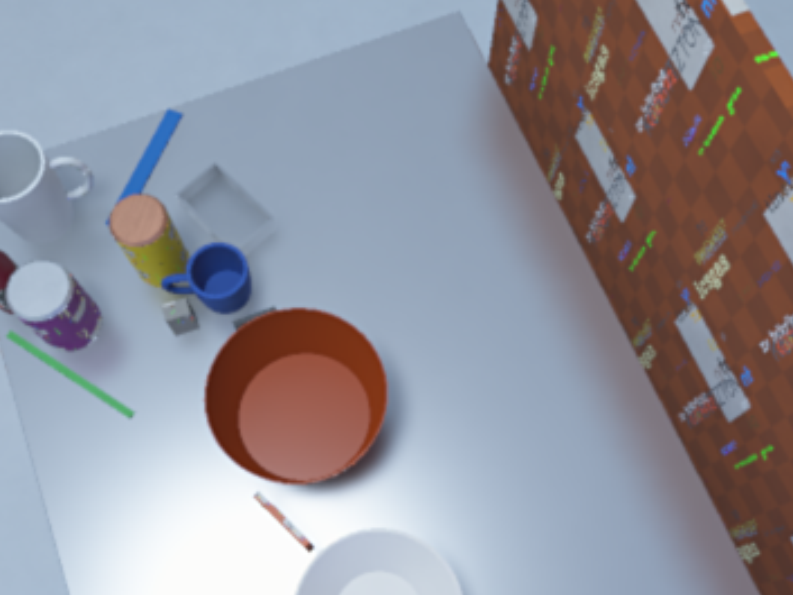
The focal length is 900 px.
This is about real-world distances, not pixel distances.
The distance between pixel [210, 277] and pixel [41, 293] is 0.202 m.
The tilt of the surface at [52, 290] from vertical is 89°.
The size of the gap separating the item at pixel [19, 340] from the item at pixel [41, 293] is 0.009 m.
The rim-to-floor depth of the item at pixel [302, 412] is 0.092 m.
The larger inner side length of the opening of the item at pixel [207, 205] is 0.104 m.
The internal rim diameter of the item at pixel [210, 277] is 0.062 m.
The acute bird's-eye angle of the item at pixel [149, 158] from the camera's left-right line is 69°.
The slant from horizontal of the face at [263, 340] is 77°.
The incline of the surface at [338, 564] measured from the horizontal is 48°.
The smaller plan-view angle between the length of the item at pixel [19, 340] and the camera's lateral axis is 33°.
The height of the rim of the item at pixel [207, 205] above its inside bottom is 0.023 m.
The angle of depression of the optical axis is 68°.
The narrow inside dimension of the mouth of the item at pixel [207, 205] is 0.059 m.
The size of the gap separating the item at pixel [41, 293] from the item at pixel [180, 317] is 0.082 m.
